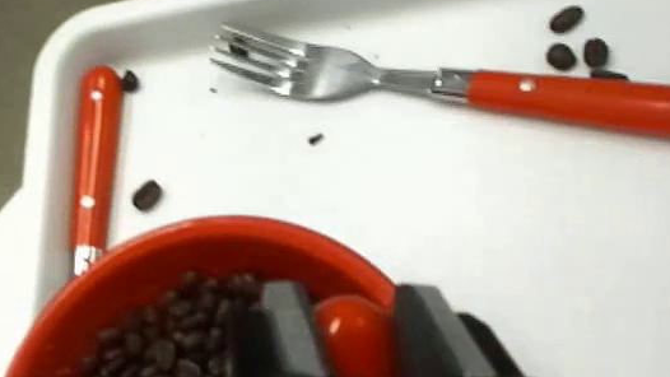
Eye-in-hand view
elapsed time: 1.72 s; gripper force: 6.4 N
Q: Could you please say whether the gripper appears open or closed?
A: The gripper's fingers appear to be at least partly open, with a gap between them where something red is visible.
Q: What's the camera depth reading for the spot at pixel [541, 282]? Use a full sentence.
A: The camera sees the spot at pixel [541, 282] at a depth of 34 cm.
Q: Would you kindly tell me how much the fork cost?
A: I'm sorry, but the photo can't show how much the fork cost.
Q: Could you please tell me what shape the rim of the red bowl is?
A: The rim of the red bowl is curved and looks round.
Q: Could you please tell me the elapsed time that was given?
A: The elapsed time given is 1.72 s.
